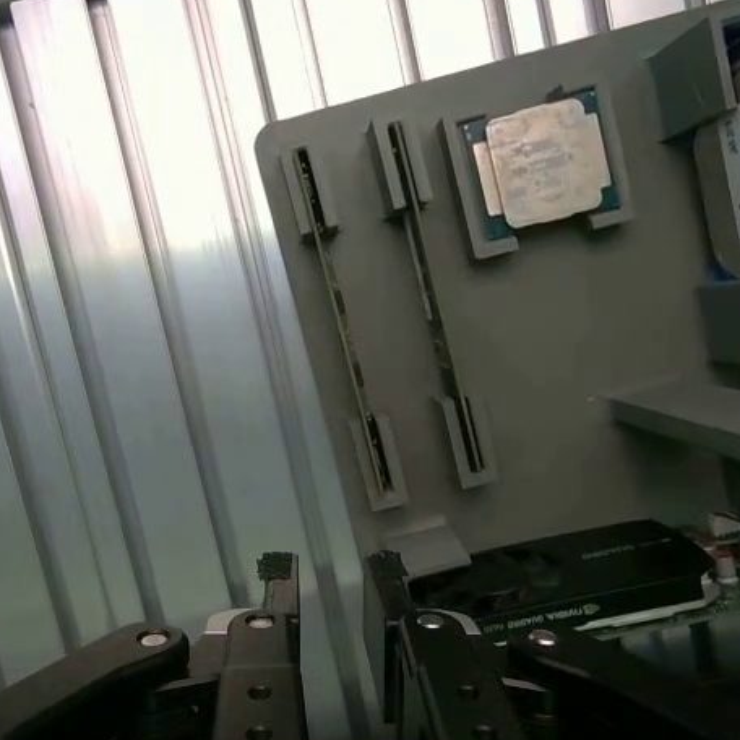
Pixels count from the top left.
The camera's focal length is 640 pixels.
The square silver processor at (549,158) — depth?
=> Maybe 24.4 cm.
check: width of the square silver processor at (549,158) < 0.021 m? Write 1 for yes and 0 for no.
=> 0
